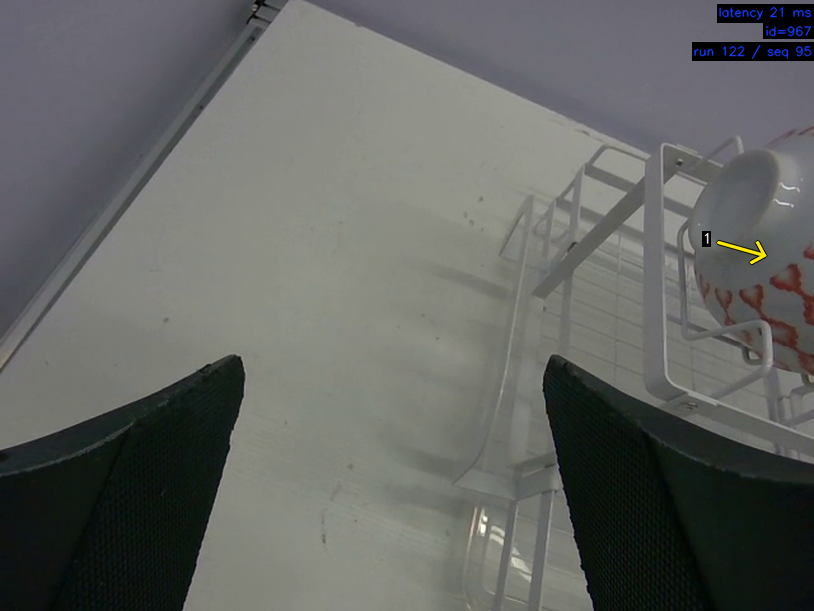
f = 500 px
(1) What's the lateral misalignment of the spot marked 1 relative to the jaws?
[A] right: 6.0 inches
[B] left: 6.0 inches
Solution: A
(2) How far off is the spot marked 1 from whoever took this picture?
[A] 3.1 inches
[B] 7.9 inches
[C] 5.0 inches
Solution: B
